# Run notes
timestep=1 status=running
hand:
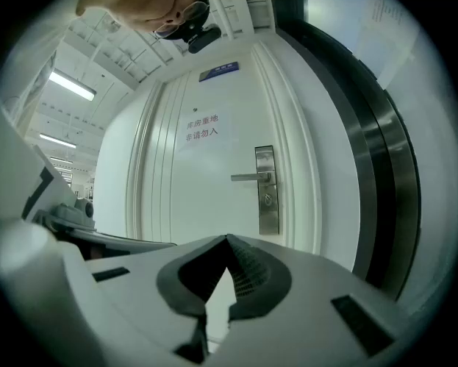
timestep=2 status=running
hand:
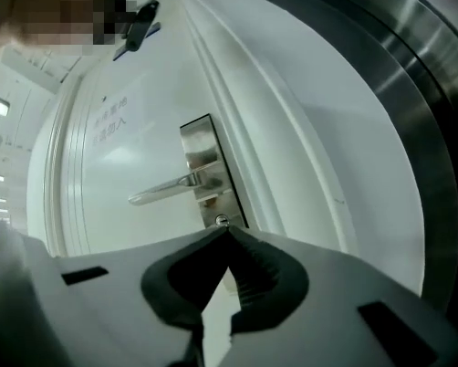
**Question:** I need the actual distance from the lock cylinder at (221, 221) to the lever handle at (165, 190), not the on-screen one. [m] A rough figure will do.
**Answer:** ~0.10 metres

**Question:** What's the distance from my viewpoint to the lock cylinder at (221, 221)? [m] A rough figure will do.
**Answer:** ~0.22 metres

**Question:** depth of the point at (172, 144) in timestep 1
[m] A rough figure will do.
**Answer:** ~0.58 metres

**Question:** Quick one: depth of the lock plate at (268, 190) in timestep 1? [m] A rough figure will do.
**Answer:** ~0.38 metres

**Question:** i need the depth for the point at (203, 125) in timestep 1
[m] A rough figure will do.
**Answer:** ~0.53 metres

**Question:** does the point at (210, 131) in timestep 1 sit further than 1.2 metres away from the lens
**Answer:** No

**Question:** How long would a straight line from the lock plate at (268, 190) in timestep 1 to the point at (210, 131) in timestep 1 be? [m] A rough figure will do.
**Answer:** ~0.38 metres

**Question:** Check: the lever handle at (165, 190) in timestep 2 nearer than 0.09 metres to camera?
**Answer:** No

